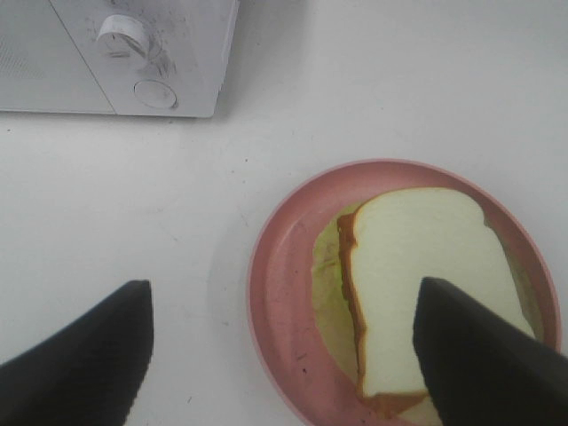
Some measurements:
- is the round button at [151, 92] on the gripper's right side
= No
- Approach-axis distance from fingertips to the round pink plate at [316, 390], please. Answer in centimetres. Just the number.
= 13.3
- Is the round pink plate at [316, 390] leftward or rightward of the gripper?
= right
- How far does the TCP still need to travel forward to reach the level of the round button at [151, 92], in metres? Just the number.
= 0.286
